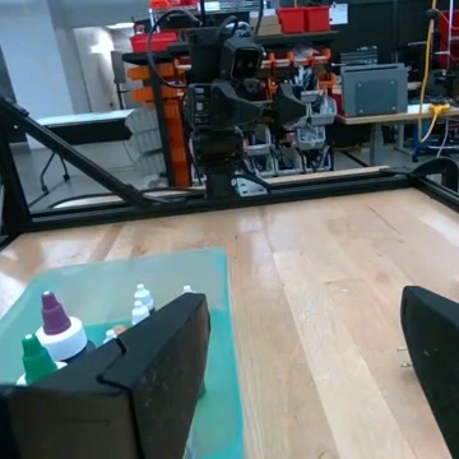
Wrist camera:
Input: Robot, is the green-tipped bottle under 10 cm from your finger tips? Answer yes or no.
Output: No.
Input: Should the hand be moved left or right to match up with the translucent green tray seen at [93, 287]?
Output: Left.
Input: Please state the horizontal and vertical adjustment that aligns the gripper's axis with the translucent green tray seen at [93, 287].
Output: 19.9 cm to the left; 15.7 cm down.
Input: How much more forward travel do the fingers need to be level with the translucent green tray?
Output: 29.8 cm.
